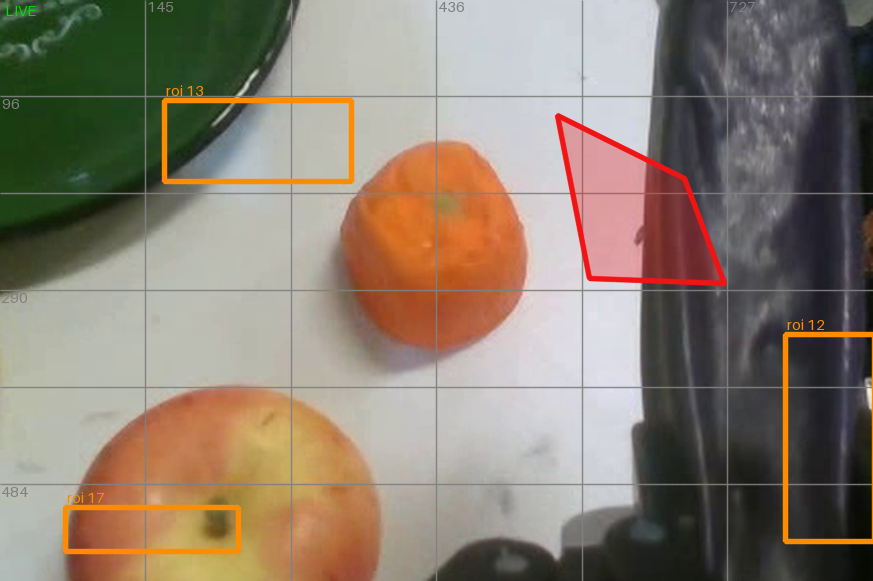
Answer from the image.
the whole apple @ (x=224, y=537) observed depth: 314 mm
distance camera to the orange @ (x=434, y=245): 376 mm
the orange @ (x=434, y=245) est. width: 59 mm
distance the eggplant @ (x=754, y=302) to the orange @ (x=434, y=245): 215 mm
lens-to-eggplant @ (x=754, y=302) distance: 170 mm
